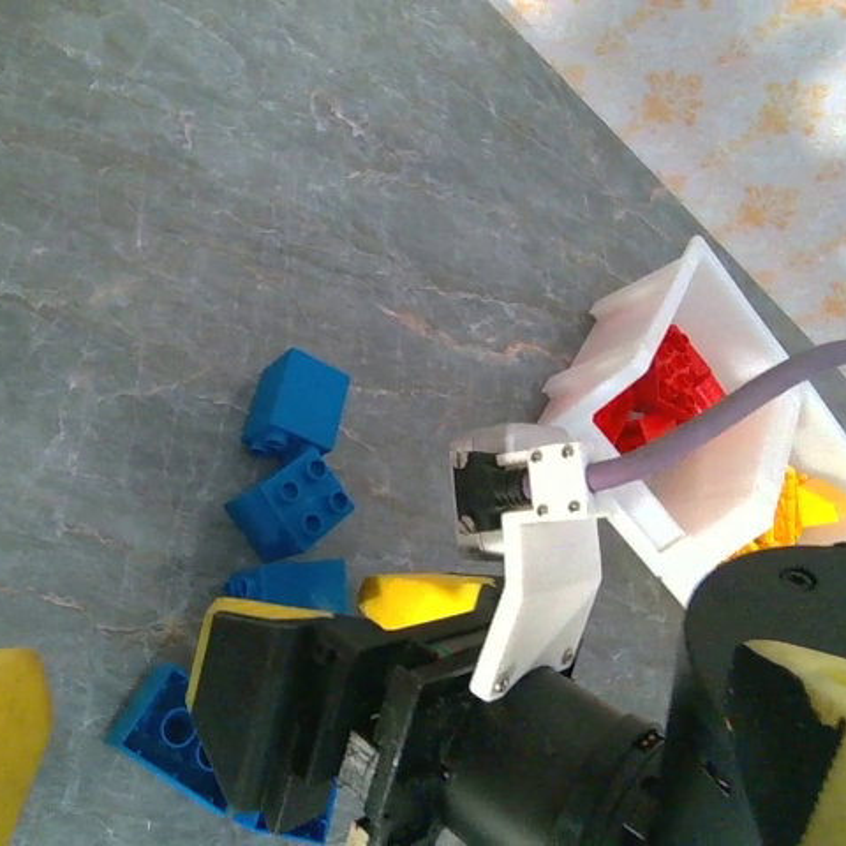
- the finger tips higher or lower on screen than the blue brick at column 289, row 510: lower
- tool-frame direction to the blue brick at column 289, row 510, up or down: down
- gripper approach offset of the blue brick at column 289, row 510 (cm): 16.3
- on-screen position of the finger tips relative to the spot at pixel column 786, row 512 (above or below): below
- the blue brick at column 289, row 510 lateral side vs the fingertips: left
